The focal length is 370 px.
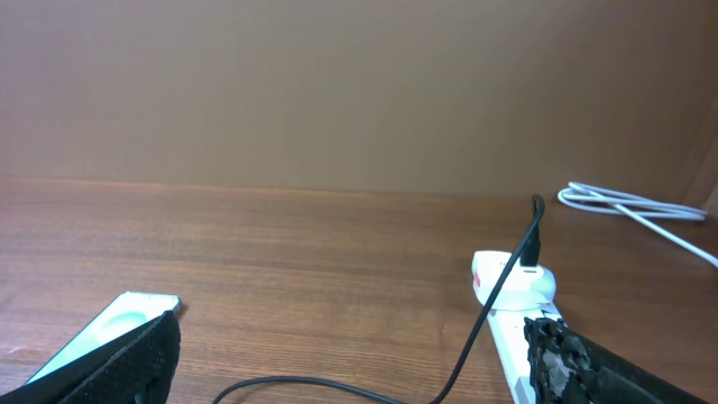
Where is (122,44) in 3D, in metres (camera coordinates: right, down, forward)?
(-0.367, -0.247, 0.568)

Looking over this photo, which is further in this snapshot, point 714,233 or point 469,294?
point 714,233

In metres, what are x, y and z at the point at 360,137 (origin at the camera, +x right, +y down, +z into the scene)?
(0.009, -0.106, 0.608)

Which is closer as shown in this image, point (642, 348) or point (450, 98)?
point (642, 348)

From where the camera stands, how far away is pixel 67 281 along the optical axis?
15.89 inches

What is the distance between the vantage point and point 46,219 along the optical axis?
20.96 inches

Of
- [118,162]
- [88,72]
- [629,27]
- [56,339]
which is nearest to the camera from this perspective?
[56,339]

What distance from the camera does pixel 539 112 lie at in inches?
22.58

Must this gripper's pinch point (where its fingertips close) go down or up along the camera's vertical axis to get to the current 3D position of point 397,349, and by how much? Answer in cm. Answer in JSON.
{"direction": "down", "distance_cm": 9.9}

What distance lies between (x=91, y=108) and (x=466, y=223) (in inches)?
25.64

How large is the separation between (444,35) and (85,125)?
2.037 ft

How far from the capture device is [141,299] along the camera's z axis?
368 mm

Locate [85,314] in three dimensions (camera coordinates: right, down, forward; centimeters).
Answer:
(-26.7, 11.3, 35.6)

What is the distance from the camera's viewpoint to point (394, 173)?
63.1cm

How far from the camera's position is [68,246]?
0.47 m

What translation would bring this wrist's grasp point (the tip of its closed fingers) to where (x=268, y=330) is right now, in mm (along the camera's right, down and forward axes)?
(-82, 88, 250)

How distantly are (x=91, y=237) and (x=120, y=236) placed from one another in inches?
1.48

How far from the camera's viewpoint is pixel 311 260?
17.68 inches

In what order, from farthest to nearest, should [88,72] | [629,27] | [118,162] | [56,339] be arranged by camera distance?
[118,162] > [88,72] > [629,27] > [56,339]

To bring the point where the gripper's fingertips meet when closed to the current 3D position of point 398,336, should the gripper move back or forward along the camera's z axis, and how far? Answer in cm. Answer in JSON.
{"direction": "forward", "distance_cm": 24.6}

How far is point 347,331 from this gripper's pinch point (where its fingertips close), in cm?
26.6

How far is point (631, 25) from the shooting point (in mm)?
513

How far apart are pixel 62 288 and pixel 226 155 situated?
1.034ft

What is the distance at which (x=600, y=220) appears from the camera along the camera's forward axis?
0.57m

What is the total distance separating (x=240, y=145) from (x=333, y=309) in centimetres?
37.2

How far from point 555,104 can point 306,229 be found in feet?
1.42

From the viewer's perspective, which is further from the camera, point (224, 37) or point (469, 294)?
point (224, 37)
